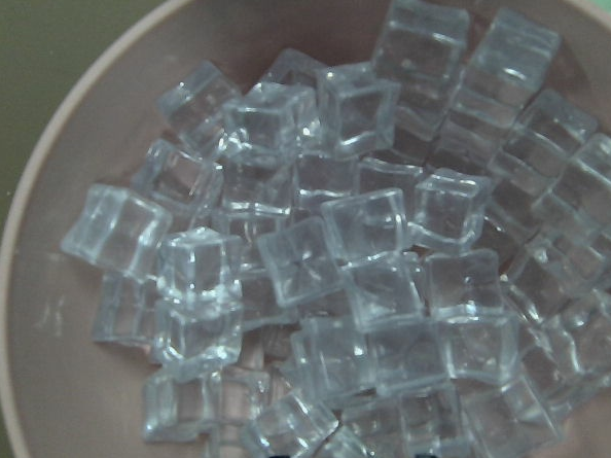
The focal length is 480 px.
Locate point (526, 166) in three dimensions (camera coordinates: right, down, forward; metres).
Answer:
(0.072, -0.021, 0.154)

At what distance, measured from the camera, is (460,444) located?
159 mm

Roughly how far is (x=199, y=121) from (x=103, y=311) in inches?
2.81

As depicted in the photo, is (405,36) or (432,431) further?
(432,431)

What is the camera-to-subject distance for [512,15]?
0.13 meters

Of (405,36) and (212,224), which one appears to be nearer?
(405,36)

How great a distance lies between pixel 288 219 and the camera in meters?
0.16

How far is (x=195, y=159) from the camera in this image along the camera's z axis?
0.528ft

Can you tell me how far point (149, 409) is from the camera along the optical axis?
0.17m

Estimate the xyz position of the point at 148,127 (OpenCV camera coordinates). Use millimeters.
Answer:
(-53, -34, 159)

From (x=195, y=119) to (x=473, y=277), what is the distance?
0.11 metres

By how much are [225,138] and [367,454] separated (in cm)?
11.6

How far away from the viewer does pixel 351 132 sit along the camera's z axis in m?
0.15

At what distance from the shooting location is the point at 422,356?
0.16 m

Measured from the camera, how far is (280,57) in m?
0.16

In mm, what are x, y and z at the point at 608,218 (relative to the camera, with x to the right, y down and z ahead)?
(95, -3, 147)

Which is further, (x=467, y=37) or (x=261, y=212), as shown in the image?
(x=261, y=212)

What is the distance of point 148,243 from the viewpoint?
0.528ft

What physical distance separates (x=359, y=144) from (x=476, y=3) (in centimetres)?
5.3

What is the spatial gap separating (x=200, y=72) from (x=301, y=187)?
0.165 ft

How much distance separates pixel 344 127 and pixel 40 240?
10.3 cm
